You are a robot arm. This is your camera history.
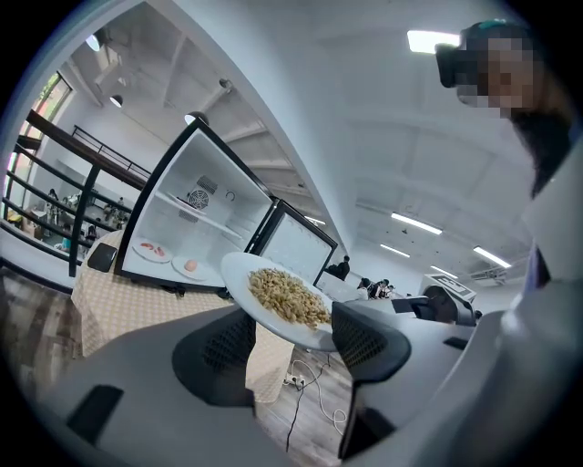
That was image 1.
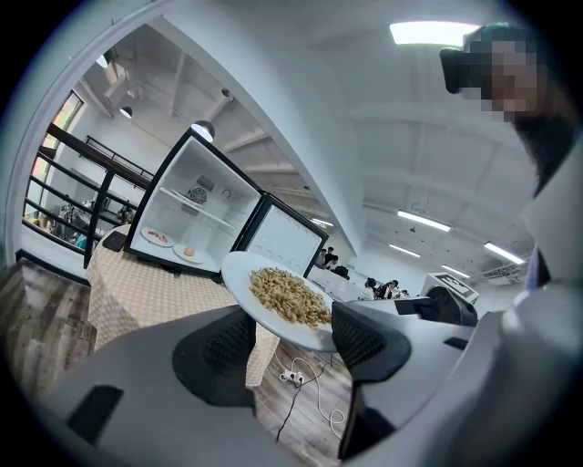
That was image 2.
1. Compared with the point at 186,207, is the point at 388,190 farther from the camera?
Yes
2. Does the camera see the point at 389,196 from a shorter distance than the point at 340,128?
No
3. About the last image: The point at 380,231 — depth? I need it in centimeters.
480.8 cm
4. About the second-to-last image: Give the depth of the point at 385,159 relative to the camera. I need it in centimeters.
238.6 cm
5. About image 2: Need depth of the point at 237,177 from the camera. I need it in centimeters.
51.4 cm
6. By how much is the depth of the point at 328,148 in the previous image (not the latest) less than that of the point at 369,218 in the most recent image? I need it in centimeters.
251.1 cm
